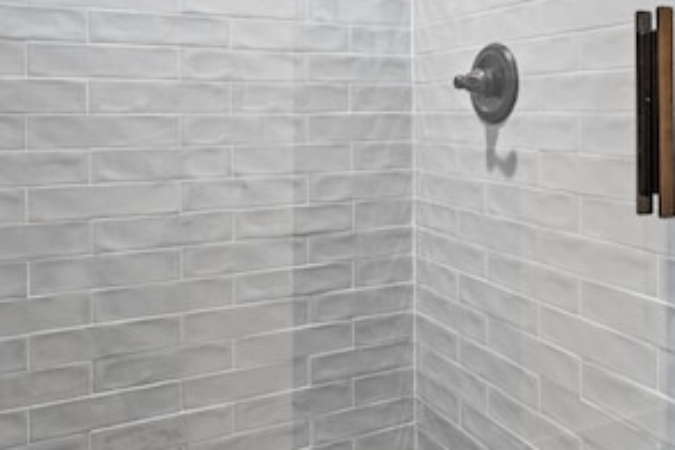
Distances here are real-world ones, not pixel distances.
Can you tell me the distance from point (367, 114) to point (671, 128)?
503 millimetres

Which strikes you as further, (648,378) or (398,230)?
(398,230)

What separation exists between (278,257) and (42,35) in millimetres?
493

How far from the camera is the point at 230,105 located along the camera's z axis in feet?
3.76

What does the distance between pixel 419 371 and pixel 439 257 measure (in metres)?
0.21

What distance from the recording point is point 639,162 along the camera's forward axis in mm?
1001

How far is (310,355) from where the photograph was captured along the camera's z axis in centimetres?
126

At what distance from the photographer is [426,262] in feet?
4.19

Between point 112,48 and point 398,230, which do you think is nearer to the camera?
point 112,48

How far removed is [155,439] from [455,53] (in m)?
0.79

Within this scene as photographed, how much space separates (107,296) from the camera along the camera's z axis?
44.4 inches

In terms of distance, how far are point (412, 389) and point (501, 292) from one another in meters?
0.24

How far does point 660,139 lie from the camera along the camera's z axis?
0.98 m

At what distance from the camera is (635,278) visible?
41.9 inches

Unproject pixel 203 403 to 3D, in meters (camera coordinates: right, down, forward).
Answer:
(-0.21, 0.28, 1.21)

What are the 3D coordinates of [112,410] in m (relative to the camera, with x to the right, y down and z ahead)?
(-0.33, 0.27, 1.16)

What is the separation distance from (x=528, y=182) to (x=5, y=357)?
2.71 ft

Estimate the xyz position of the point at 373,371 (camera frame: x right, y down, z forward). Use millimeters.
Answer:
(69, 252, 1295)

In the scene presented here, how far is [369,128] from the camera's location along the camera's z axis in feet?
4.04

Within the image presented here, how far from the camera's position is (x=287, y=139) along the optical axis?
1.19 metres
